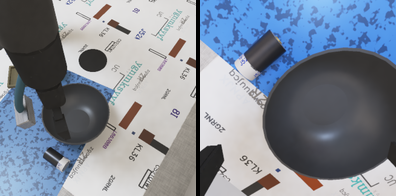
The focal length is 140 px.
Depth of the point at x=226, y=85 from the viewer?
21.1 cm
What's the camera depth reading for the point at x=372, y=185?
30.1 cm
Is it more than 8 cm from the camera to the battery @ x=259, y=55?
Yes
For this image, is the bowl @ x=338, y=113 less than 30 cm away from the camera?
Yes
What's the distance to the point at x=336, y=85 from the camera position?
21.6 cm
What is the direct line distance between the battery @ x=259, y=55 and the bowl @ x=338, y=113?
14.8 cm
